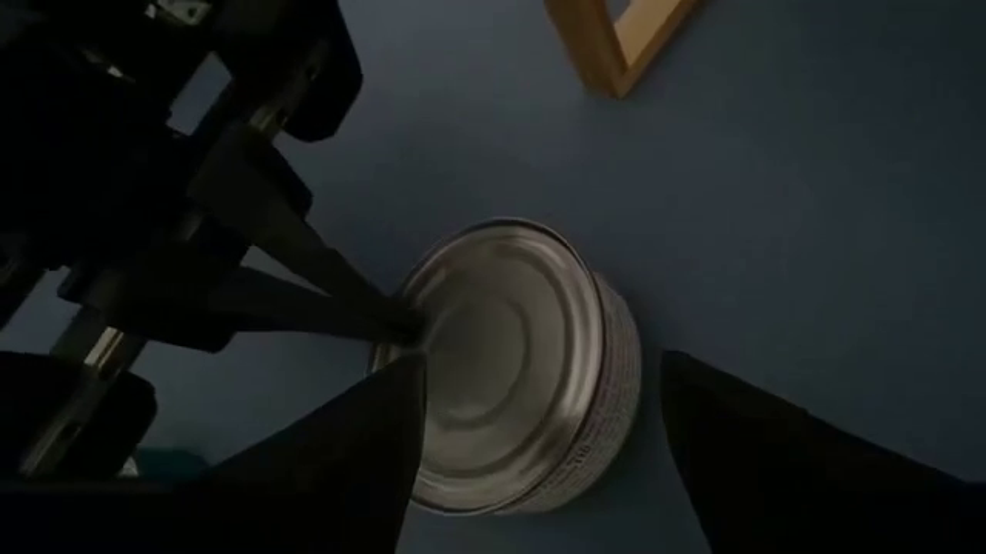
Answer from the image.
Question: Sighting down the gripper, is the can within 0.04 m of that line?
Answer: yes

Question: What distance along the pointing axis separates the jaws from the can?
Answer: about 0.042 m

